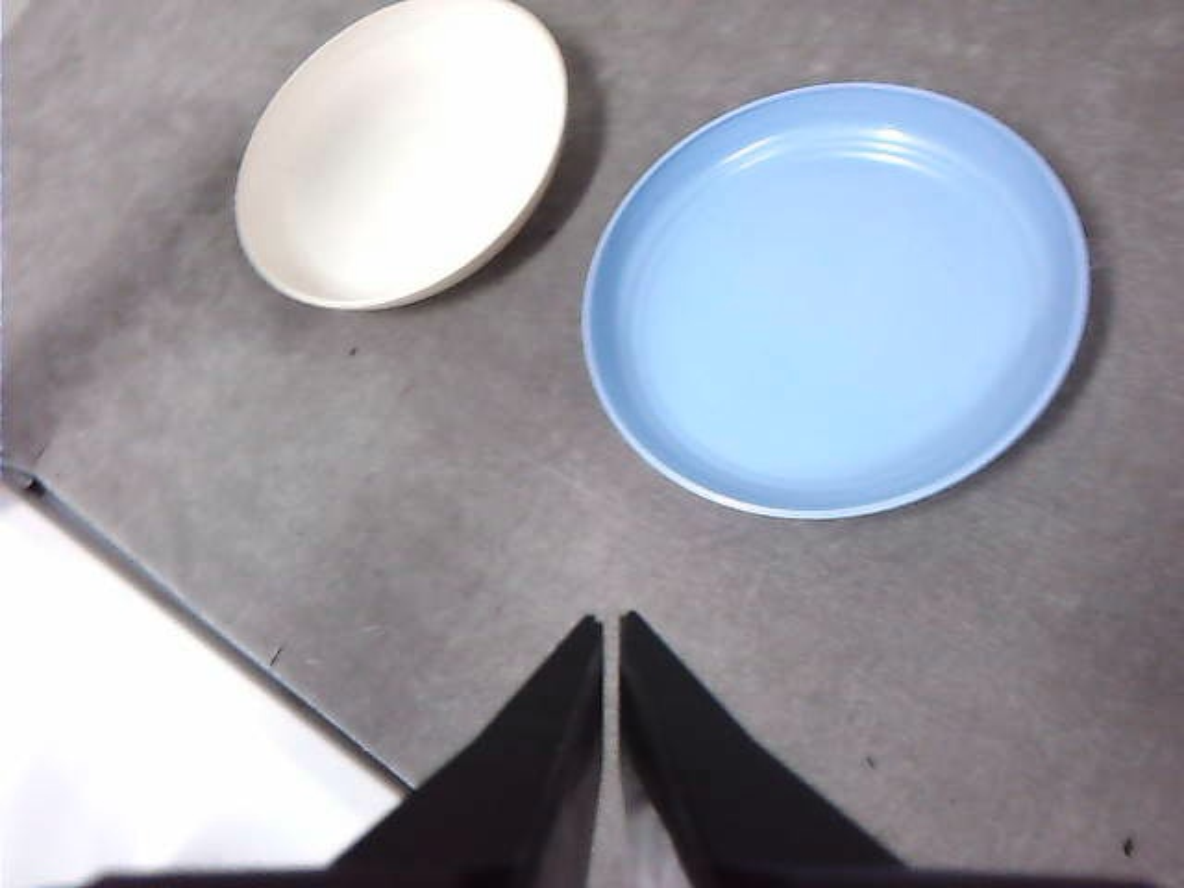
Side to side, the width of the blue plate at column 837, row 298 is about 20.0 cm.
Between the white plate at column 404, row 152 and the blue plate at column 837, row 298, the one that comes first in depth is the blue plate.
